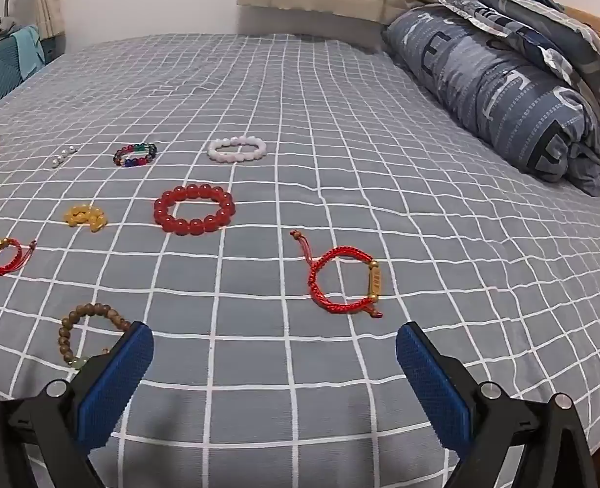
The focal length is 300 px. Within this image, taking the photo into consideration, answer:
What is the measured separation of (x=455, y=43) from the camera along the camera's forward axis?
0.619 metres

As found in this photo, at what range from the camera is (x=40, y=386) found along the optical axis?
0.128 meters

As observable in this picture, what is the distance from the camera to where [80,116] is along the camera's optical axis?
0.455m

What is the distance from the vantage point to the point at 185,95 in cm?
55.8

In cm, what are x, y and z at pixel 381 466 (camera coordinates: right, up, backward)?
(5.1, -13.1, -13.8)

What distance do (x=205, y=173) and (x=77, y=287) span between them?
0.192m

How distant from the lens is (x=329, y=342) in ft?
0.660

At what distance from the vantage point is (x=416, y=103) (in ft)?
2.433

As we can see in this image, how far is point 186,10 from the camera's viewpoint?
87.3cm

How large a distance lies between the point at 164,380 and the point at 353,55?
1.125 metres

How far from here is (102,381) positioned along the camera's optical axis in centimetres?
6.5

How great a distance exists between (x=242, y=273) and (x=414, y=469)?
19.0cm

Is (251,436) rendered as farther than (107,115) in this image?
No

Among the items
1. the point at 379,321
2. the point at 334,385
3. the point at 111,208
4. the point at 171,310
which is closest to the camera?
the point at 334,385

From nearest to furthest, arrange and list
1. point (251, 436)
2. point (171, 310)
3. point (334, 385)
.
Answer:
1. point (251, 436)
2. point (334, 385)
3. point (171, 310)

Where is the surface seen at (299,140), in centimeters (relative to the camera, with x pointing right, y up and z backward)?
(0.0, 15.1, -42.3)

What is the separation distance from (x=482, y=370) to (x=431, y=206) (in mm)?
208

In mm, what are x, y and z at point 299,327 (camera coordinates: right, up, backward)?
(0, -58, -206)

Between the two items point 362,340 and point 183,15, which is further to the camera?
point 183,15

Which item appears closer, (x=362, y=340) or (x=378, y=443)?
(x=378, y=443)

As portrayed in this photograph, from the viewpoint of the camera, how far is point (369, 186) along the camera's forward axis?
35.0 cm

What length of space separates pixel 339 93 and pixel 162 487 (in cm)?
78.0

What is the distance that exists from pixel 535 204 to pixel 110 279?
58.3 centimetres
